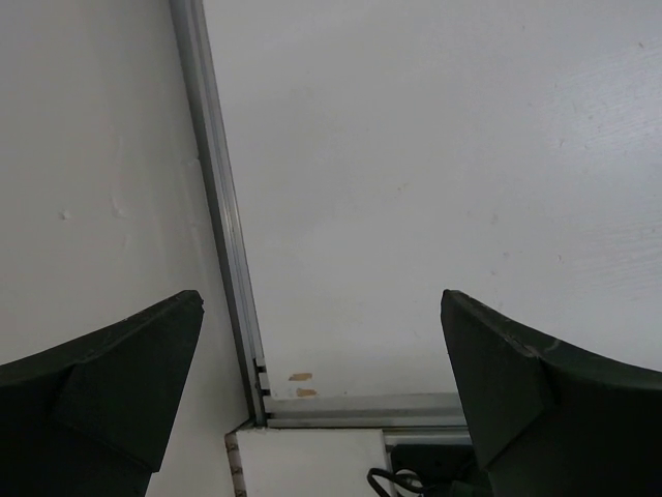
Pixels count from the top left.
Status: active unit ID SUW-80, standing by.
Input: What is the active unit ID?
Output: The active unit ID is SUW-80.
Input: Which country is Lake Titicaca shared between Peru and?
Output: Bolivia
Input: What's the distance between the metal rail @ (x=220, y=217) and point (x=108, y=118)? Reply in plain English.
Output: It comes to 173 mm.
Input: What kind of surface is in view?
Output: A plain white, slightly scuffed panel
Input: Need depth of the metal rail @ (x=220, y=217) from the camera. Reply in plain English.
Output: The depth is 543 mm.
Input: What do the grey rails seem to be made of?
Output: Metal, possibly aluminium
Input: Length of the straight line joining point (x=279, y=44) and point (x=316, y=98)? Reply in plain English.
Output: Roughly 82 mm.
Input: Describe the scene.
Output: A pale, slightly marked flat panel fills most of the view, bordered by grey rails along its left and lower edges. Two dark gripper fingers reach in from the lower corners. A black cable is visible near the bottom.
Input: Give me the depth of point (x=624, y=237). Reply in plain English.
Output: 334 mm, roughly.
